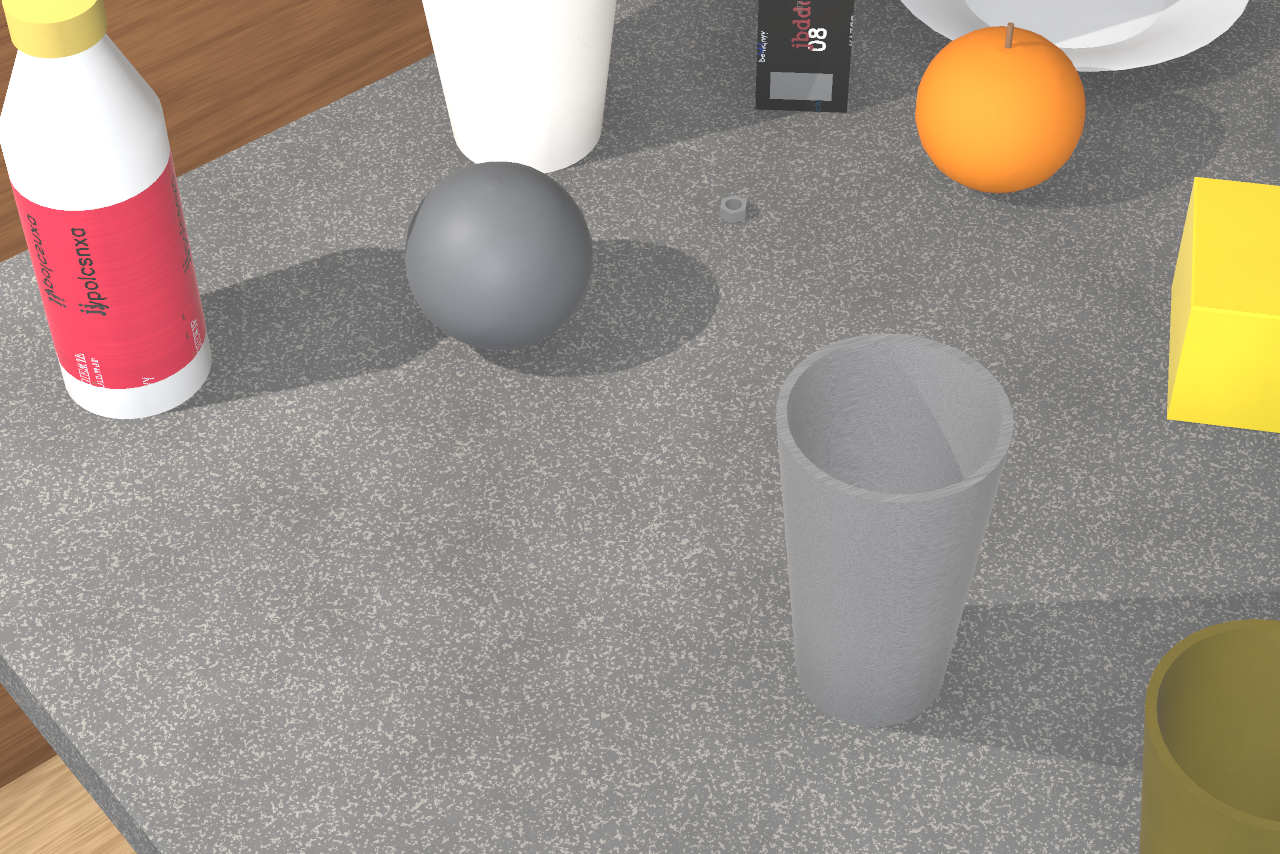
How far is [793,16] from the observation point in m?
0.891

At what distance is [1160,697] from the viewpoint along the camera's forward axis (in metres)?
0.618

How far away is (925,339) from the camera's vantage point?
0.667 metres

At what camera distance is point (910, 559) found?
64.3 cm

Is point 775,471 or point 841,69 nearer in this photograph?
point 775,471

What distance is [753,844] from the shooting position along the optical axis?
26.84 inches

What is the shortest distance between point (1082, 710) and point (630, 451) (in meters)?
0.180

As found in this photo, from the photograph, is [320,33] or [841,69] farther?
[320,33]

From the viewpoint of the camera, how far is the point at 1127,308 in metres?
0.842

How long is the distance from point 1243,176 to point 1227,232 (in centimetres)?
11.4

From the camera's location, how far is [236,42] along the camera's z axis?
127.4 centimetres

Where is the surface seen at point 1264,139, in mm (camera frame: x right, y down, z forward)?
(247, -114, 910)

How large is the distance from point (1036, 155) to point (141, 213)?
12.93 inches

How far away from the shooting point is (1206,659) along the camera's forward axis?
631 mm

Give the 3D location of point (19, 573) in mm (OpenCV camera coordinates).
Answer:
(-205, 48, 759)

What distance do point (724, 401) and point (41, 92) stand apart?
25.4 cm

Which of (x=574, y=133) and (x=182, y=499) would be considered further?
(x=574, y=133)

